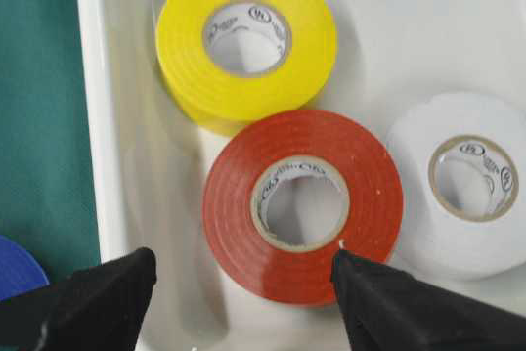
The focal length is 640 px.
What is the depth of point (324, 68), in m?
0.259
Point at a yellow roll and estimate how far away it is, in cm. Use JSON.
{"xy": [223, 100], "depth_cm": 25.2}
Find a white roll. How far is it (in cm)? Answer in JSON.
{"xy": [479, 168], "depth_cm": 27.3}
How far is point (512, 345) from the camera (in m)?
0.089
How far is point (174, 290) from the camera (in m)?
0.246
